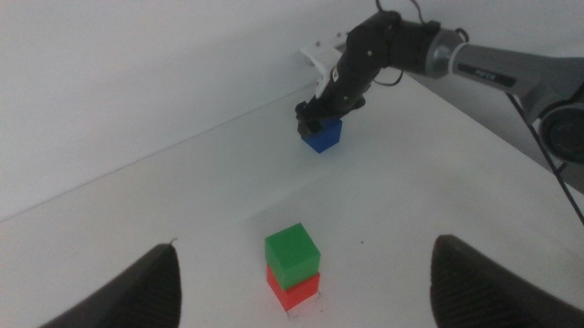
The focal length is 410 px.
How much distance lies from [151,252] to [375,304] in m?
0.499

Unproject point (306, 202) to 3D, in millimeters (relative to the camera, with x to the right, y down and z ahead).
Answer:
(24, 63, 674)

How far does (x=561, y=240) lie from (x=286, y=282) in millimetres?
439

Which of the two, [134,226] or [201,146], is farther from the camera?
[201,146]

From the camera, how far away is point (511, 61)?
0.409 metres

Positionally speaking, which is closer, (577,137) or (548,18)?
(577,137)

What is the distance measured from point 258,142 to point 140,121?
20.9 centimetres

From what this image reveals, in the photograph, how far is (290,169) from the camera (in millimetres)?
725

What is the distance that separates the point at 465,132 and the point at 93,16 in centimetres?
64.8

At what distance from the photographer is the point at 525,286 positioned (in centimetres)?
8.6

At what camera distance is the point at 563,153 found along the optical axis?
379 millimetres

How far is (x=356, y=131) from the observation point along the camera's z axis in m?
0.783

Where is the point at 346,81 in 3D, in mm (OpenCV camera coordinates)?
(76, -115, 574)

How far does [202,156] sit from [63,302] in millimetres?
312

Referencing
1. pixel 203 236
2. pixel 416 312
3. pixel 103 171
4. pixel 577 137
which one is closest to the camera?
pixel 577 137

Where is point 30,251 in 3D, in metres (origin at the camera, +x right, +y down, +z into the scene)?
(-0.376, 0.126, 0.598)

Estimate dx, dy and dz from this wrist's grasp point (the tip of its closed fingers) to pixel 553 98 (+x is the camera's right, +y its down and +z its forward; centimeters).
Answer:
(23.4, -9.1, 25.8)

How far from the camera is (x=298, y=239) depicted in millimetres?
500

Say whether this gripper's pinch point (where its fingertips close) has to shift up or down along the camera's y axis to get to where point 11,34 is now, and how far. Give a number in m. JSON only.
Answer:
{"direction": "up", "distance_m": 0.185}

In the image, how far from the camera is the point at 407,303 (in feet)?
1.832

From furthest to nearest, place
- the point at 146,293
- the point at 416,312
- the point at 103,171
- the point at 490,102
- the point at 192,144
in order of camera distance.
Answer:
1. the point at 490,102
2. the point at 192,144
3. the point at 103,171
4. the point at 416,312
5. the point at 146,293

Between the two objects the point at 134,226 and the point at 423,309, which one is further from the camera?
the point at 134,226

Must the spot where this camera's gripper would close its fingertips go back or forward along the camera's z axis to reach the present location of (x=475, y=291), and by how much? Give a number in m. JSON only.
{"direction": "back", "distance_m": 0.027}

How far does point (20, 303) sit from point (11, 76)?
0.295m

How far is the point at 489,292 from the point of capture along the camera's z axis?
0.284 feet

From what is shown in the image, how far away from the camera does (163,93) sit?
2.238 feet

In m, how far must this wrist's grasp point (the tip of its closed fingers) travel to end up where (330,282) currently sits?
0.480
